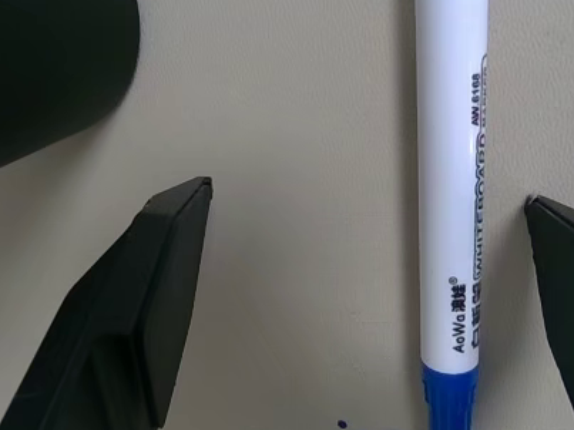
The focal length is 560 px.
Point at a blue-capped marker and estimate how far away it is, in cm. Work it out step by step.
Location: (450, 160)
Endpoints: (418, 180), (483, 180)
Span in pixels = 483 − 418 = 65 px
True span ≈ 1.4 cm
Distance from the camera = focal length × true span / span in pixels = 560 × 1.4 / 65 = 12.1 cm
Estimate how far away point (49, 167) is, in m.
0.152
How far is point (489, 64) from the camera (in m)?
0.120
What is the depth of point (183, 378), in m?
0.162
